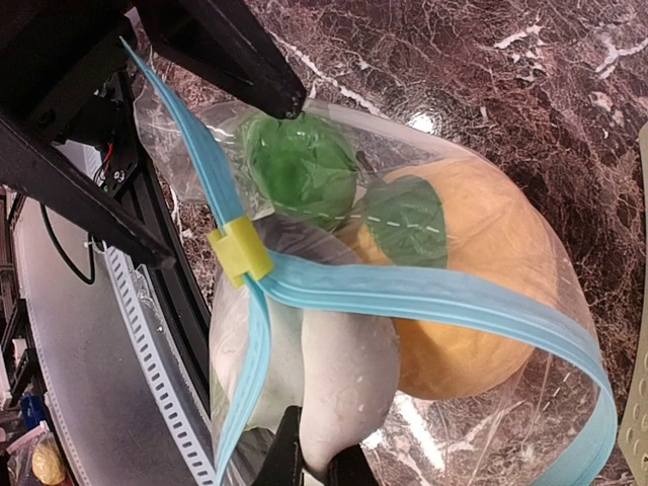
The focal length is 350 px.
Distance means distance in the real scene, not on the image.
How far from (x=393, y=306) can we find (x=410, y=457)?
19.2cm

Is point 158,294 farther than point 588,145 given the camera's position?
Yes

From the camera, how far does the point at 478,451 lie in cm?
17.6

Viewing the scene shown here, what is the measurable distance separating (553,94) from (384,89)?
0.378 feet

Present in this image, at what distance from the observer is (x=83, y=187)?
77 mm

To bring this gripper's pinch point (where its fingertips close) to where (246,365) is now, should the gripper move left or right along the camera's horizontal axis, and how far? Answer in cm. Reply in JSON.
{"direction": "left", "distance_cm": 1.8}

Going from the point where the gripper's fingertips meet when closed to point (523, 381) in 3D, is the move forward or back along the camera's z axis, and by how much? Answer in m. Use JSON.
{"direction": "forward", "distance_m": 0.075}

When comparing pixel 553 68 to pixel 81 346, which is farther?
pixel 81 346

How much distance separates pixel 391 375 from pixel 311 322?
2.0 cm

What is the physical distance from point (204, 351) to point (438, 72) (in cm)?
28.5

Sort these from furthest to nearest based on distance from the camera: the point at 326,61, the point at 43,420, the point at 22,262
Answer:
the point at 22,262 → the point at 43,420 → the point at 326,61

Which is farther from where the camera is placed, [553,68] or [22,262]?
[22,262]

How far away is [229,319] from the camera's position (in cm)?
10.3

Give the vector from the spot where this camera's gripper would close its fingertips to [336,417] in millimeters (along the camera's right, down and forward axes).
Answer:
(4, -17, -30)

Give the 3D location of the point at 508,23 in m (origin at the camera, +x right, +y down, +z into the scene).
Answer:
(0.134, -0.151, 0.179)

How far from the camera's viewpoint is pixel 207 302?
11.09 inches

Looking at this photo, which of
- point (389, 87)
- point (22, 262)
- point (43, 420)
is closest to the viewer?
point (389, 87)

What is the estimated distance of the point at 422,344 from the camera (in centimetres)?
8.4

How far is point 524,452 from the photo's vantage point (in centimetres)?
16.2

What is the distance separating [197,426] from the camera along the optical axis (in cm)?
28.2

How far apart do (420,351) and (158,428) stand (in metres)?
0.342

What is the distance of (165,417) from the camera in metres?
0.304

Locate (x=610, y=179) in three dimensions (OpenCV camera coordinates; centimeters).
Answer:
(17.4, -3.8, 15.0)

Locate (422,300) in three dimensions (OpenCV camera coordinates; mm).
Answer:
(20, 10, 62)

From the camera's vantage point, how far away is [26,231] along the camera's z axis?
54.8cm

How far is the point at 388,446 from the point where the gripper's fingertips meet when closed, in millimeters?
148

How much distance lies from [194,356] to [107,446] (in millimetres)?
264
